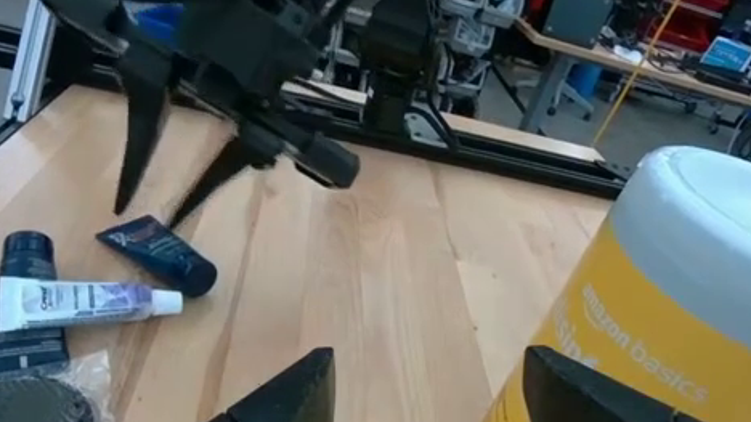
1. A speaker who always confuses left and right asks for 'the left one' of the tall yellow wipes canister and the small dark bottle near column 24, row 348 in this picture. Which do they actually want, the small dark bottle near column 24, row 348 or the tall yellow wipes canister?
the tall yellow wipes canister
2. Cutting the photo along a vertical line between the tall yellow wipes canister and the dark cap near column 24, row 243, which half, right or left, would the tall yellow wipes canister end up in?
right
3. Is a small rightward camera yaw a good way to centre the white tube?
no
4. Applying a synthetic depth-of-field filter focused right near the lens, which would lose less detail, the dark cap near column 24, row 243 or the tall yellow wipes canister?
the tall yellow wipes canister
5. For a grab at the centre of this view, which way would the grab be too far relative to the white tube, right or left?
right
